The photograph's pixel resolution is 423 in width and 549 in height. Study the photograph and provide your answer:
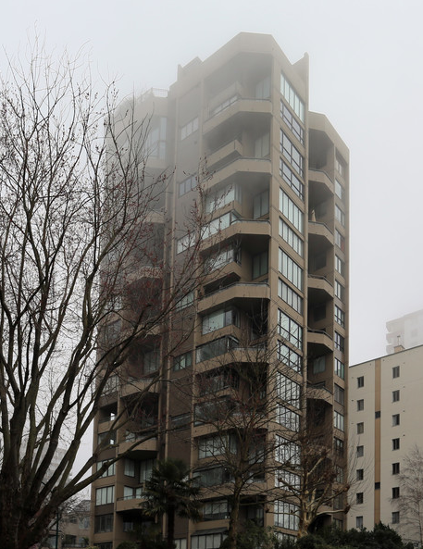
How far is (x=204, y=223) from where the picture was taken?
1915 centimetres

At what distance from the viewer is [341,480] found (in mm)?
63393

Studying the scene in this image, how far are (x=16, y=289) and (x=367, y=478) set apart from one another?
6368 cm

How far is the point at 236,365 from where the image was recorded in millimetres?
38201

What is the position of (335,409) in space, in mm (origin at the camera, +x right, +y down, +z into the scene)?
(9202, 10028, 62875)

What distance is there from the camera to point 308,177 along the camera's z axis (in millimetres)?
64321

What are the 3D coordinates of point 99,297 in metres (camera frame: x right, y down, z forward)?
(-2.48, 0.51, 18.64)

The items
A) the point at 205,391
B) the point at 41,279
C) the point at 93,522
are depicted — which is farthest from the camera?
the point at 93,522

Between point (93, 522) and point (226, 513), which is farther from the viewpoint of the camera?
point (93, 522)

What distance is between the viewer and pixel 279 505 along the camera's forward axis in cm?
5241

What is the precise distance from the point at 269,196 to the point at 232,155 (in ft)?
14.7

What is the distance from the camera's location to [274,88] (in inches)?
2345

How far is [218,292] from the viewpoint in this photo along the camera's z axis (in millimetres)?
53579

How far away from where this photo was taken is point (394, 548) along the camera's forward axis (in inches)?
1501

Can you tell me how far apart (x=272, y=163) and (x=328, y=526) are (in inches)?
967

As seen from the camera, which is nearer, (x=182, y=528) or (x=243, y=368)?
(x=243, y=368)

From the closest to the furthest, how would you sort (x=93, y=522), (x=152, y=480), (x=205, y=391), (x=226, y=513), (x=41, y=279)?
(x=41, y=279), (x=205, y=391), (x=152, y=480), (x=226, y=513), (x=93, y=522)

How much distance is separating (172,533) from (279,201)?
82.5 ft

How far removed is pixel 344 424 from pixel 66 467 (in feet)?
160

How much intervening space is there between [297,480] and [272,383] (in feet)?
63.5

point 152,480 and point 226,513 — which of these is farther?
point 226,513

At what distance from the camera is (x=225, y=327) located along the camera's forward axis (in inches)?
2087

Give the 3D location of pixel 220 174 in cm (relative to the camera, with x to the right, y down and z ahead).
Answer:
(64, -694, 5871)
